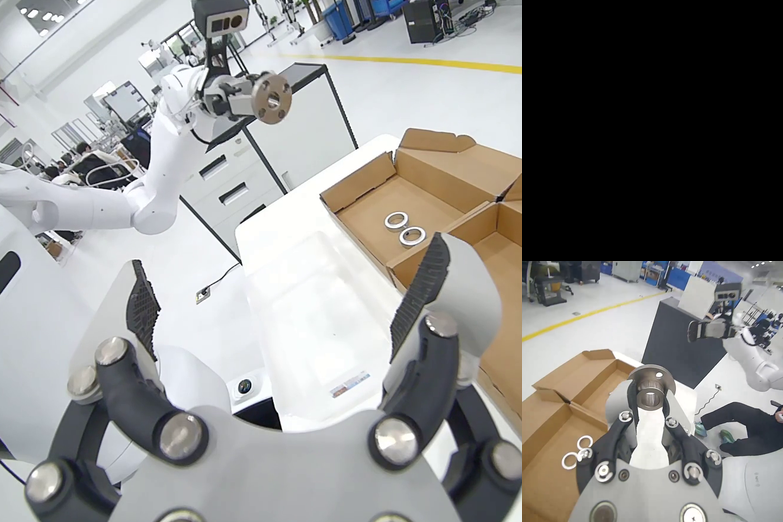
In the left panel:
Operator: depth of pixel (272, 113)
[m] No need to be exact.
Robot: Around 0.33 meters
Operator: What distance is there between the dark cabinet located at (307, 120) and pixel (81, 432), in m? No need to be exact.
Robot: Around 1.06 meters
Operator: Pixel (17, 258) vs the dark cabinet located at (307, 120), which is nearer the lens?
Robot: Pixel (17, 258)
Operator: Length of the straight line joining pixel (17, 258) and pixel (272, 113), in m? No need to be exact.
Robot: Around 0.36 meters
Operator: Pixel (272, 363) from pixel (518, 431), distance, in m? No need to be exact.
Robot: Around 0.39 meters
